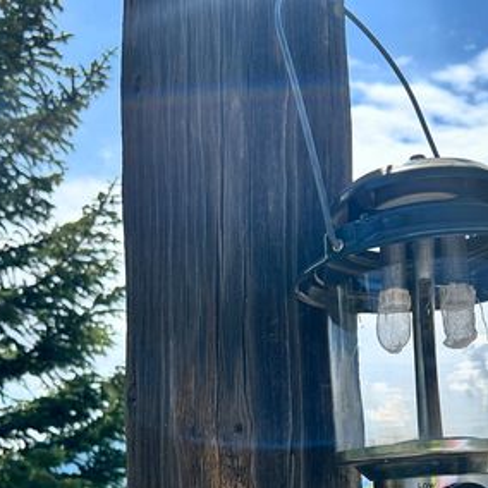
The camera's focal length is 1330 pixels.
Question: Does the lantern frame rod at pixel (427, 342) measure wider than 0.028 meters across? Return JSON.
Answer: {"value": false}

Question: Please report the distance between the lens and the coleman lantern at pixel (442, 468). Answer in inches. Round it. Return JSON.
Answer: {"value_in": 32}

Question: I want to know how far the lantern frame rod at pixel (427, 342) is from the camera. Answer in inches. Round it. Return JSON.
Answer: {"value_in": 33}

